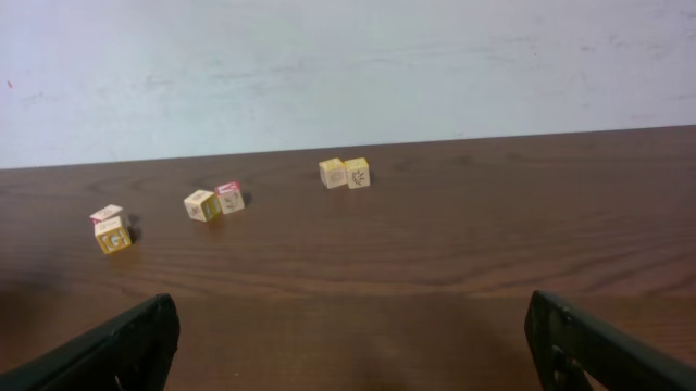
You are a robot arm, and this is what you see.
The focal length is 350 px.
the tree cube @ column 201, row 202 forward separation from the fingertips along the gripper's pointing direction: 32.6 cm
end effector advance needed to reach the pale end block @ column 356, row 164: 38.3 cm
the pale end block @ column 356, row 164 offset left or right of the jaws: right by 1.3 cm
the tree cube @ column 201, row 202 left or right of hand: left
